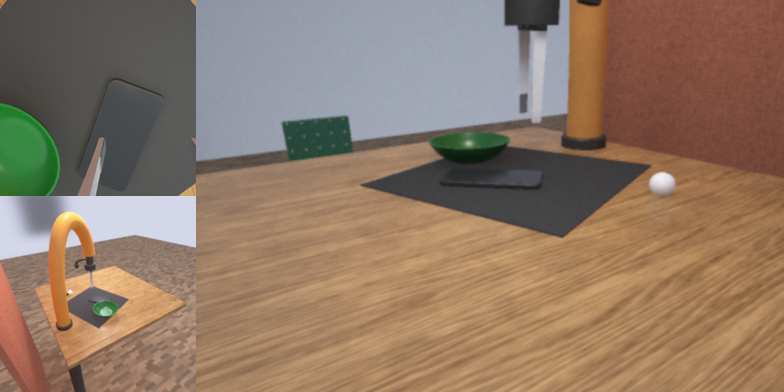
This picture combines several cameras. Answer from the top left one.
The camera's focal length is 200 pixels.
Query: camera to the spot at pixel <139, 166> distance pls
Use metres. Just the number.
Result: 0.268
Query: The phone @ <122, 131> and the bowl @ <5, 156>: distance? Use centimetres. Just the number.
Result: 17.1
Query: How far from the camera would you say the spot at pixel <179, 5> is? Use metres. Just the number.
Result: 0.200
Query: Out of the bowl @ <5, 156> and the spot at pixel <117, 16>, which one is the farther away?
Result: bowl @ <5, 156>
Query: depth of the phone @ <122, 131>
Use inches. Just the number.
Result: 9.8
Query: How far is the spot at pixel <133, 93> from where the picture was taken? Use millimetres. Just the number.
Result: 232
